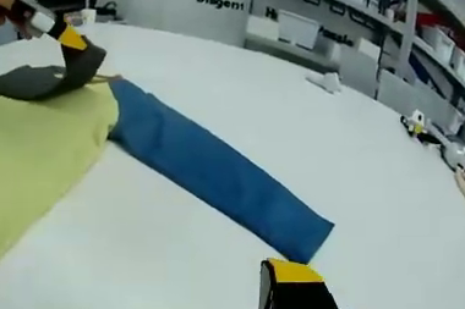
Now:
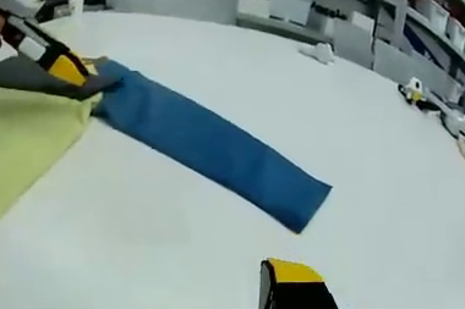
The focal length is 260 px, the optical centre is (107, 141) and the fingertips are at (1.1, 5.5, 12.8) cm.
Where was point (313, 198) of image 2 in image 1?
[317, 236]
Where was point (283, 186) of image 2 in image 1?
[289, 222]
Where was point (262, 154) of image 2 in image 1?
[270, 188]
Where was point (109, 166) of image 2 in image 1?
[125, 195]
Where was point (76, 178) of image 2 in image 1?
[92, 206]
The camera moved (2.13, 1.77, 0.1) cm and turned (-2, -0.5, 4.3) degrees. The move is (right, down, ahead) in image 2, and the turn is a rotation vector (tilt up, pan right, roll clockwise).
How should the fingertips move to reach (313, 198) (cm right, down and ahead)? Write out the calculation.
Match in image 1: (317, 236)
Lens distortion: too large to triangulate
Estimated depth ≈ 19.5 cm
Right of the camera ≈ 20.7 cm
Down from the camera ≈ 5.7 cm
From the fingertips = (right, down, depth) - fingertips = (20.7, 5.7, 19.5) - (1.1, 5.5, 12.8) = (19.6, 0.2, 6.7) cm
If I closed now, would that point be between the fingertips? no
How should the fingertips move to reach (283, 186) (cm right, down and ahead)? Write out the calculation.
Match in image 1: (289, 222)
Lens distortion: too large to triangulate
Estimated depth ≈ 21.6 cm
Right of the camera ≈ 17.7 cm
Down from the camera ≈ 4.5 cm
From the fingertips = (right, down, depth) - fingertips = (17.7, 4.5, 21.6) - (1.1, 5.5, 12.8) = (16.6, -1.0, 8.8) cm
If I closed now, would that point be between the fingertips? no
